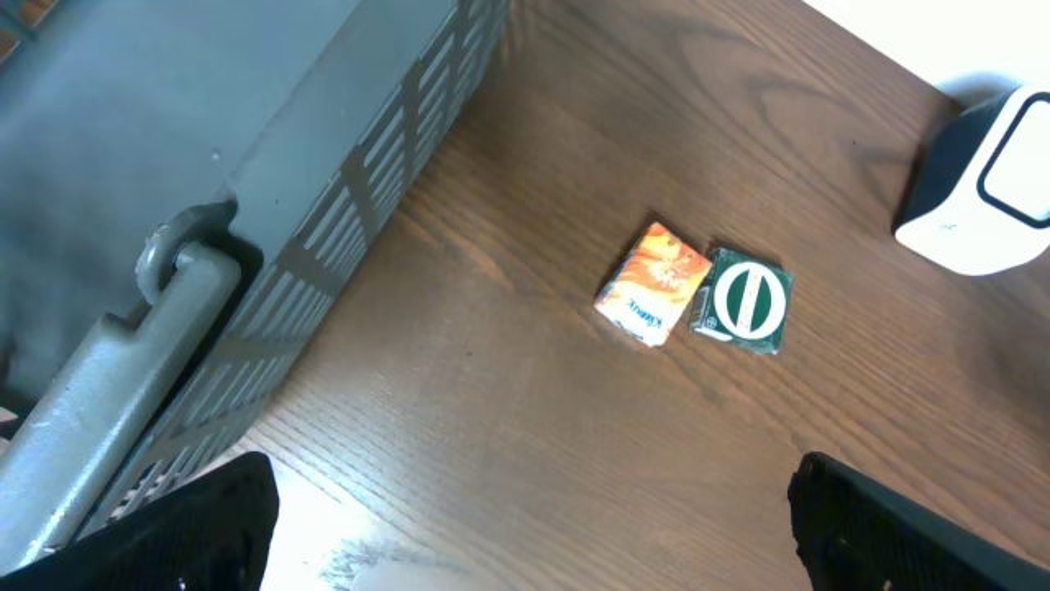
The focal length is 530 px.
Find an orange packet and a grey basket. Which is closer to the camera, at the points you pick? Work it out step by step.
Orange packet: at (653, 284), depth ≈ 37.1 cm
Grey basket: at (366, 97), depth ≈ 18.0 cm
Compare the depths: 18.0 < 37.1
Closer: grey basket
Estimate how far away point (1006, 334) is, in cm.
45.1
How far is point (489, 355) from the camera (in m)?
0.377
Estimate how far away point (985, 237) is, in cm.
40.3
